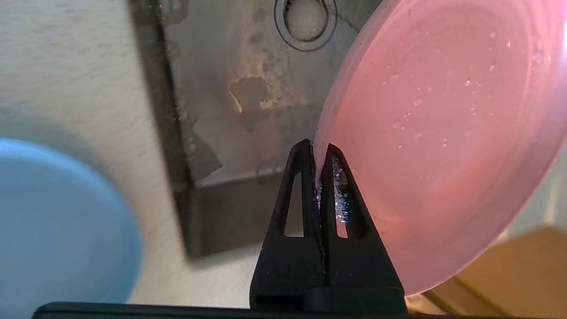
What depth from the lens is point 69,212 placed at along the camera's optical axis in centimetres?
25.3

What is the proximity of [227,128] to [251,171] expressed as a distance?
0.295ft

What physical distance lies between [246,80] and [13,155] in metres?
0.333

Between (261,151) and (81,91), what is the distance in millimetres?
321

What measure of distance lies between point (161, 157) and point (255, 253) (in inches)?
6.25

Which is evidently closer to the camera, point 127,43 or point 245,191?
point 127,43

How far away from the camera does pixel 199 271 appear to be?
0.326m

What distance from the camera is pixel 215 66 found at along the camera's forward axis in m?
0.469

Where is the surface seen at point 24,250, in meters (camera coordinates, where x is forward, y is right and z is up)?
(0.250, -0.229, -0.077)

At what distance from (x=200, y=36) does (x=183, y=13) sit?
0.039 meters

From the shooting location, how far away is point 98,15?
0.231 meters

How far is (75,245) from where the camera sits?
0.264 m

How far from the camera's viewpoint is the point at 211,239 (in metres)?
0.364

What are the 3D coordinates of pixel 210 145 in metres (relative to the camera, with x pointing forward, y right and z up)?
(0.495, -0.127, 0.031)

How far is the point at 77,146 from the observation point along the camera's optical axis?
24.5 centimetres

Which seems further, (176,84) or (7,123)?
(176,84)

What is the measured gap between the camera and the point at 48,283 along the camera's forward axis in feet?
0.860

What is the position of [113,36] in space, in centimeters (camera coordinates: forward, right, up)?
(23.8, -14.2, 10.5)

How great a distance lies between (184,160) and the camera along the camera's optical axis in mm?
483
